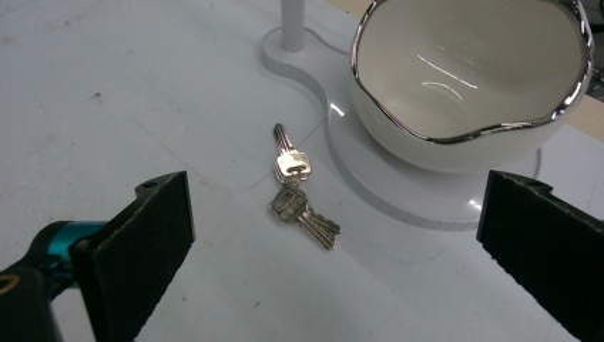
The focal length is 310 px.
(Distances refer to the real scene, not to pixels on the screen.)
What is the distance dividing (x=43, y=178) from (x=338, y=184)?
0.710ft

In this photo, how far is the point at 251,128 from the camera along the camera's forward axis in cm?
25.1

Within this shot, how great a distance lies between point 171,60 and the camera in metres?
0.29

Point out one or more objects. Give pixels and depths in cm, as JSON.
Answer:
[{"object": "bowl", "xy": [470, 79], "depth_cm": 23.5}]

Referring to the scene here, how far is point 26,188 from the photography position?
0.722 ft

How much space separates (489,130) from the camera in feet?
0.50

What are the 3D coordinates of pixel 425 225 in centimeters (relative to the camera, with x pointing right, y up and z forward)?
(8.6, -3.7, 21.3)

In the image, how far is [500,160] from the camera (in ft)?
0.57

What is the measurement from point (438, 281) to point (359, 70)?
0.15 meters

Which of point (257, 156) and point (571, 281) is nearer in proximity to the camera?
point (571, 281)

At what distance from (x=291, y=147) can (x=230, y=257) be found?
93 mm

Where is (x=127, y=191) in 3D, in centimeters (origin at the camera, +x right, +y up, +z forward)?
(-12.5, -1.4, 22.1)

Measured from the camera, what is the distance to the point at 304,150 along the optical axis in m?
0.24

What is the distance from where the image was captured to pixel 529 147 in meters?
0.17

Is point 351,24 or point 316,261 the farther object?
point 351,24

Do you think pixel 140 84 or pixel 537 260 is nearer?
pixel 537 260

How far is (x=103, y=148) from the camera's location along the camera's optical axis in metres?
0.24

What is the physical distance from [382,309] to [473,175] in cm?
11.5
